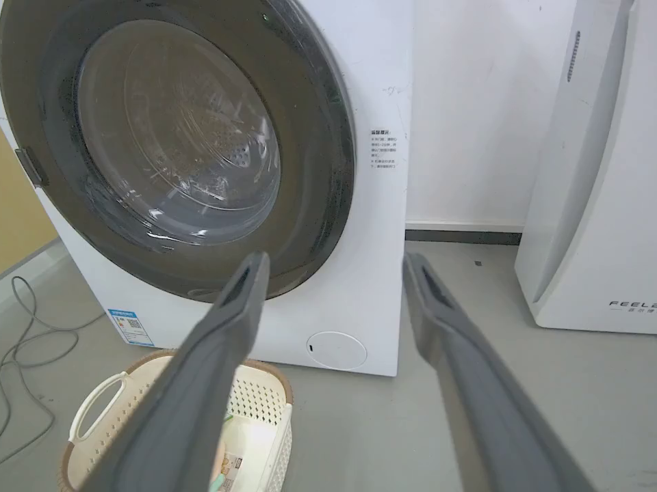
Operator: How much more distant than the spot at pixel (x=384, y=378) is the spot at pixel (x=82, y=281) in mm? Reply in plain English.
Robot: 364 millimeters farther.
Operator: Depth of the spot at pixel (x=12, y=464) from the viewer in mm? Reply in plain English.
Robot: Maybe 580 millimeters.
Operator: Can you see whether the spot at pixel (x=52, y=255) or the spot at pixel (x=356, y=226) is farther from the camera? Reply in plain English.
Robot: The spot at pixel (x=52, y=255) is further.
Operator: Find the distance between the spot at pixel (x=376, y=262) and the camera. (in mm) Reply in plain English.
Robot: Approximately 489 millimeters.
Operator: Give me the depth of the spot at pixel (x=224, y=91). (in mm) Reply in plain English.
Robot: It's roughly 428 millimeters from the lens.
